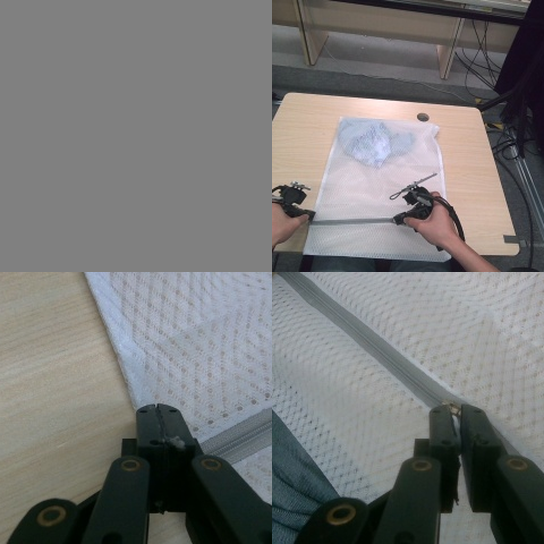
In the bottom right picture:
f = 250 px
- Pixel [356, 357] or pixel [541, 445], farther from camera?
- pixel [356, 357]
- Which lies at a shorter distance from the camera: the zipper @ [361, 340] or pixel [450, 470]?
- pixel [450, 470]
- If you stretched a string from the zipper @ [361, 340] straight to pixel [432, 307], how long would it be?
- about 5.9 cm
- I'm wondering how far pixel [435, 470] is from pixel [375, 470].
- about 10.5 cm
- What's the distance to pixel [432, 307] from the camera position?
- about 17.3 cm
